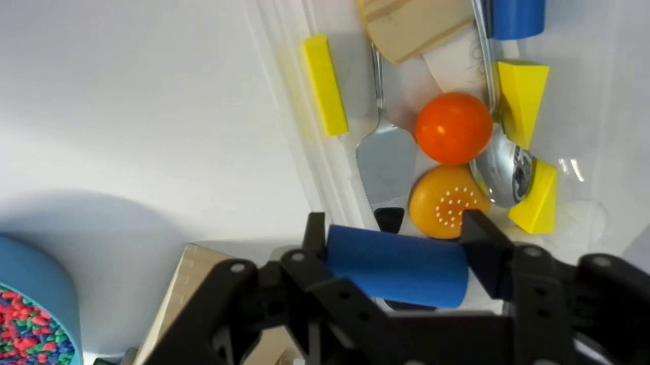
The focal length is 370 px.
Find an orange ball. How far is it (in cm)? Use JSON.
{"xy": [454, 129], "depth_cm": 26.6}
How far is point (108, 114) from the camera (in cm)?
25.7
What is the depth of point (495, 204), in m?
0.320
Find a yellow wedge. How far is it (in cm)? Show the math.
Location: (522, 97)
Edges: (506, 131), (524, 62)
Apparent size = sqrt((524 - 506)^2 + (131 - 62)^2) = 71 px
Real size ≈ 5.3 cm
Distance = focal length * real size / apparent size = 370 * 5.3 / 71 = 27.6 cm
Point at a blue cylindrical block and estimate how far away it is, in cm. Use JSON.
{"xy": [396, 265], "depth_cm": 15.0}
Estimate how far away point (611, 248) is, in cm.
40.1
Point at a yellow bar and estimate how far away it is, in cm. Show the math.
Location: (325, 85)
Edges: (312, 36), (336, 135)
Apparent size = sqrt((336 - 312)^2 + (135 - 36)^2) = 102 px
Real size ≈ 6.9 cm
Distance = focal length * real size / apparent size = 370 * 6.9 / 102 = 25.0 cm
